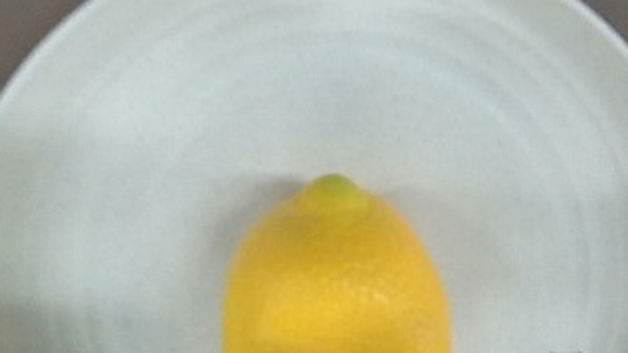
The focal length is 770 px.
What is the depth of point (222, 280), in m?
0.239
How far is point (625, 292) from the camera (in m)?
0.236
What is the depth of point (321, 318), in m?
0.187
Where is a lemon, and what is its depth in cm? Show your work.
Position in the image: (335, 342)
Edge pixels: (222, 341), (450, 341)
Size in pixels = 450 − 222 = 228 px
Physical size ≈ 5.9 cm
Depth = focal length × physical size / size in pixels = 770 × 5.9 / 228 = 19.9 cm
